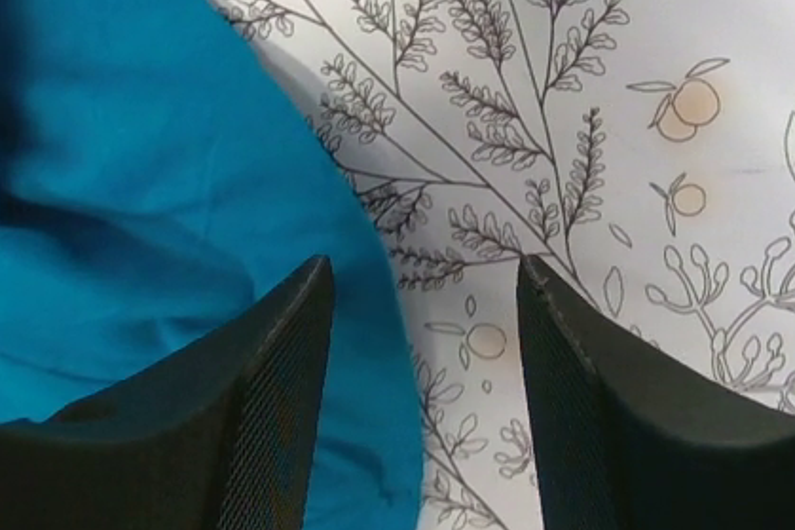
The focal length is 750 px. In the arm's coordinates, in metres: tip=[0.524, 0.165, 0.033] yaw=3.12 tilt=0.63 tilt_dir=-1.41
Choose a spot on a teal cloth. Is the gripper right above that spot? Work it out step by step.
Teal cloth: at (73, 177)
Spot straight below the gripper: (434, 242)
Offset right in the image ≈ -0.075 m
Offset up in the image ≈ 0.016 m
Image right, in the arm's axes = (cos(yaw), sin(yaw)) = (cos(3.12), sin(3.12)) = (-1.000, 0.022)
Image up, in the arm's axes = (-sin(yaw), cos(yaw)) = (-0.022, -1.000)
Move = offset right × image right + offset up × image up = -0.075 × (-1.000, 0.022) + 0.016 × (-0.022, -1.000) = (0.075, -0.018) m
New position = tip + move = (0.524, 0.165) + (0.075, -0.018) = (0.599, 0.147) m
Length of the move = √(0.075² + (-0.018)²) = 0.077 m
Lined up (within 0.02 m)? 0.077 ≥ 0.02, so no
